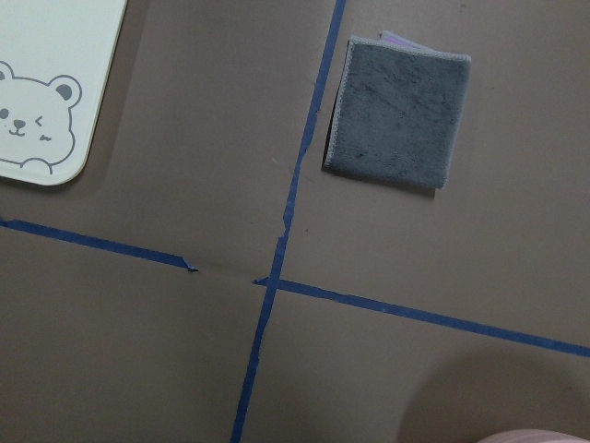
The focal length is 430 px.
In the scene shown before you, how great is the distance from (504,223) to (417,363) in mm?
166

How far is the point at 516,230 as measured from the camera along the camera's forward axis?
0.43m

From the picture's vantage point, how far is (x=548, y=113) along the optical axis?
44.3 cm

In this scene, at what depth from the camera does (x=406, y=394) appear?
415 mm

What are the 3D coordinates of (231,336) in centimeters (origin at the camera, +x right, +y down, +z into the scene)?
(-6.2, 11.2, 41.1)

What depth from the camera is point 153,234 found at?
41.4 cm

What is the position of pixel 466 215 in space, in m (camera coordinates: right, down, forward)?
(0.173, -0.005, 0.431)

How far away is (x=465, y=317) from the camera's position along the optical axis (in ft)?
1.39

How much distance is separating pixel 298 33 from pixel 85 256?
1.002ft

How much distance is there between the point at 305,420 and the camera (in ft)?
1.34

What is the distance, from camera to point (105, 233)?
0.41 m

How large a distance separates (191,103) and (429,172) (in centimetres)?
24.4

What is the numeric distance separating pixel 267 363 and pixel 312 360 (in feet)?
0.14

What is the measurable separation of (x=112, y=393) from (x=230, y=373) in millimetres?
111

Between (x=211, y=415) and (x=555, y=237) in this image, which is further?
(x=555, y=237)

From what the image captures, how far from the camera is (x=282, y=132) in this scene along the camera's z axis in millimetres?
428

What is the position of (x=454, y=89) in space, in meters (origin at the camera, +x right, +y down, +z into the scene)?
(0.158, -0.130, 0.427)

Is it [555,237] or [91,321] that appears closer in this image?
[91,321]

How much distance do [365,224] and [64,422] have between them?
0.34 m

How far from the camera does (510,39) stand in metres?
0.45
